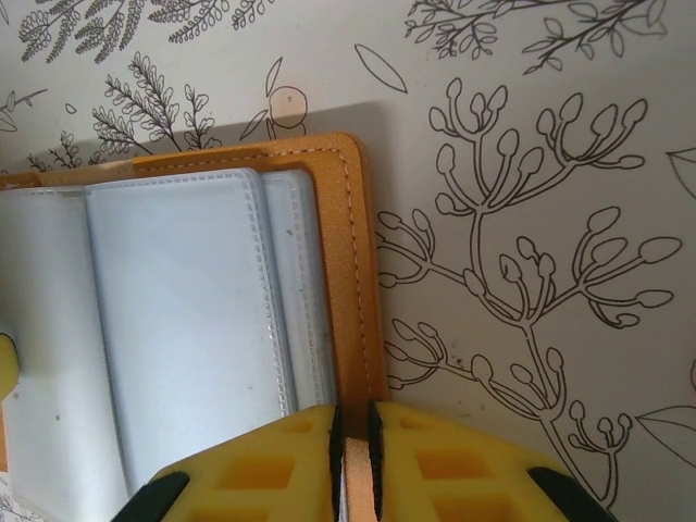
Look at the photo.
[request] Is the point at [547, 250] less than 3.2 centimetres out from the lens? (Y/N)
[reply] N.
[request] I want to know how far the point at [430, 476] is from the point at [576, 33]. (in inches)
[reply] ~3.1 inches.
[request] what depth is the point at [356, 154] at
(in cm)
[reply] ~8.0 centimetres.
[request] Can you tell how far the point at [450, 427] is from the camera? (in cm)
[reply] ~7.6 centimetres.
